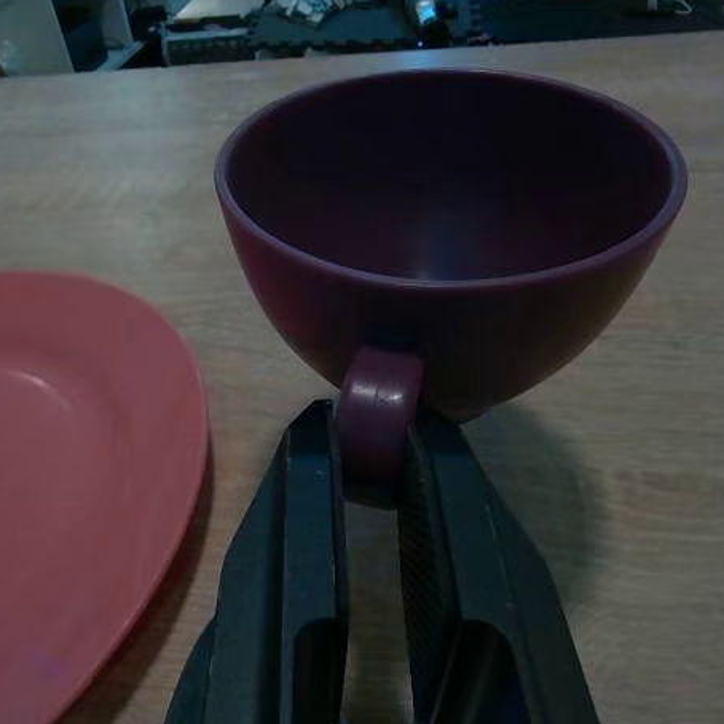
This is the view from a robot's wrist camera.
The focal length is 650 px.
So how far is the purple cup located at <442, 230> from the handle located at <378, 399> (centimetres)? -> About 8.9 cm.
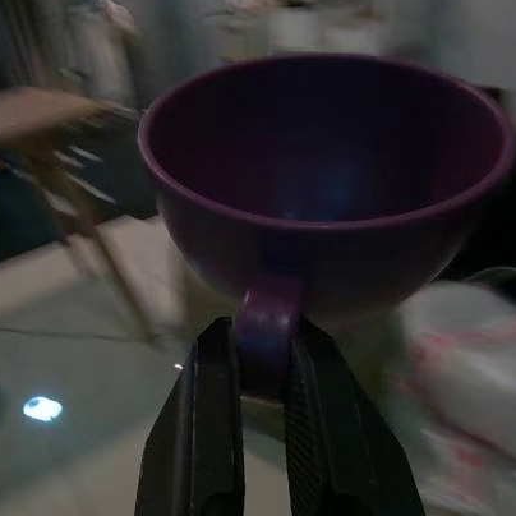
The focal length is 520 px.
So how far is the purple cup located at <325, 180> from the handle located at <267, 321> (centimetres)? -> About 8.6 cm.
